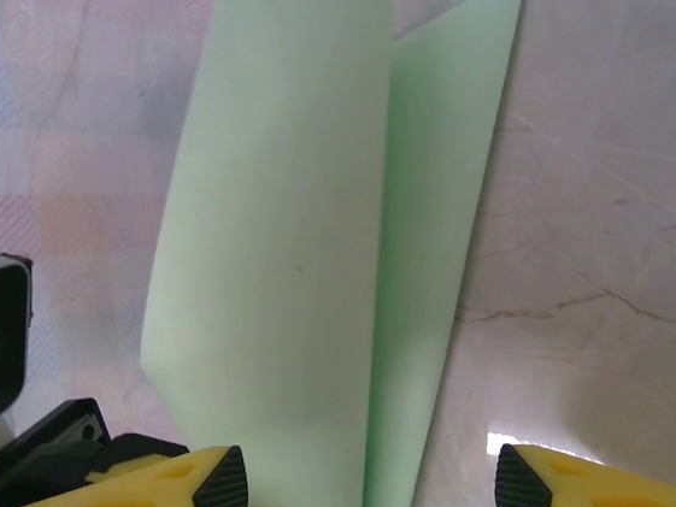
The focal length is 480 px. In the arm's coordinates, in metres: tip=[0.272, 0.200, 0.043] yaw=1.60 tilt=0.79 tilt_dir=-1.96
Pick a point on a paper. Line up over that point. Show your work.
Paper: pixel (450, 66)
Going straight down, the gripper lands at: (464, 413)
Offset right in the picture ≈ -0.005 m
Offset up in the picture ≈ 0.082 m
Picture right, in the arm's axes = (cos(yaw), sin(yaw)) = (cos(1.60), sin(1.60)) = (-0.029, 1.000)
Picture up, in the arm's axes = (-sin(yaw), cos(yaw)) = (-1.000, -0.029)
Move = offset right * picture right + offset up * picture up = -0.005 * (-0.029, 1.000) + 0.082 * (-1.000, -0.029) = (-0.082, -0.007) m
Goal = tip + move = (0.272, 0.200) + (-0.082, -0.007) = (0.190, 0.193) m
Length of the move = sqrt((-0.082)^2 + (-0.007)^2) = 0.082 m
Lined up already (within 0.02 m)? 0.082 >= 0.02, so no
